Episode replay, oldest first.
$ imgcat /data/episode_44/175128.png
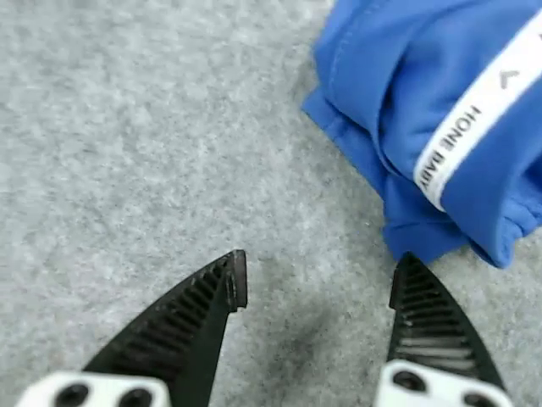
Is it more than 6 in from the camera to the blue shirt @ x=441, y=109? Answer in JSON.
{"estimate": false}

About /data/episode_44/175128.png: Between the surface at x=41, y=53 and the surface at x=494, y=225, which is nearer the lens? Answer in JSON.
{"estimate": "surface at x=494, y=225"}

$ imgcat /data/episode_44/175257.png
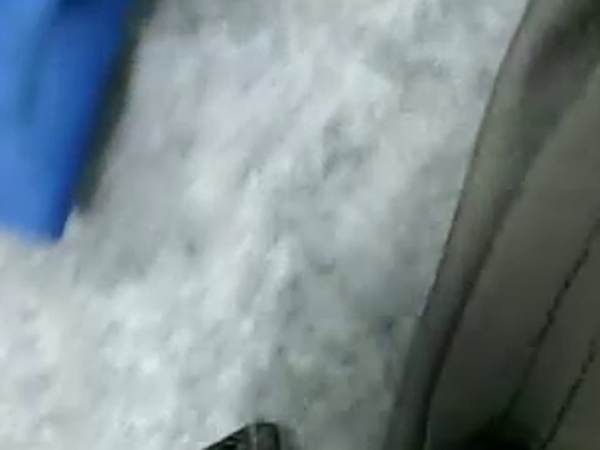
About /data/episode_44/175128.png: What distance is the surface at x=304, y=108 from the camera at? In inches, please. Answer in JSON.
{"estimate_in": 5.7}

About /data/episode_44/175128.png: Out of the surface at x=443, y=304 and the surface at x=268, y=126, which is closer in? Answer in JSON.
{"estimate": "surface at x=443, y=304"}

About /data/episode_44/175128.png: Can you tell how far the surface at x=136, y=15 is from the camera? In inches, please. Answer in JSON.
{"estimate_in": 5.4}

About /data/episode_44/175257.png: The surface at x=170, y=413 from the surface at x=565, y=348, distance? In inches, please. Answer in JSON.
{"estimate_in": 2.1}

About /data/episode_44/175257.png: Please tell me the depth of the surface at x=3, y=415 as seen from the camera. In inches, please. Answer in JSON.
{"estimate_in": 4.6}

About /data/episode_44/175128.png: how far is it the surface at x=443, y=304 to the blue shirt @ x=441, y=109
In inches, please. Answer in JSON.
{"estimate_in": 2.0}

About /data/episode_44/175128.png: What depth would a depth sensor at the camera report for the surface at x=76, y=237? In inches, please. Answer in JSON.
{"estimate_in": 5.5}

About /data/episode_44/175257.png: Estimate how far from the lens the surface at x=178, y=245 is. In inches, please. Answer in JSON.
{"estimate_in": 4.3}

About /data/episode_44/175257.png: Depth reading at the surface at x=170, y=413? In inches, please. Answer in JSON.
{"estimate_in": 4.6}

